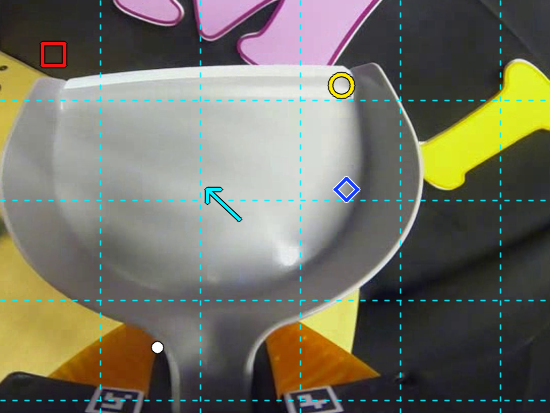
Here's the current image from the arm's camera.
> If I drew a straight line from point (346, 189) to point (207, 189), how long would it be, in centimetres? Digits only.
7.3
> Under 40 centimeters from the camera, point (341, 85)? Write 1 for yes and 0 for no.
1
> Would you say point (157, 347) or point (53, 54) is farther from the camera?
point (53, 54)
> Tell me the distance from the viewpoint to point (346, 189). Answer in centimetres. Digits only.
17.1
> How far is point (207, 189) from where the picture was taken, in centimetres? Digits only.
16.3
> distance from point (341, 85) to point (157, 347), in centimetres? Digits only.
17.5
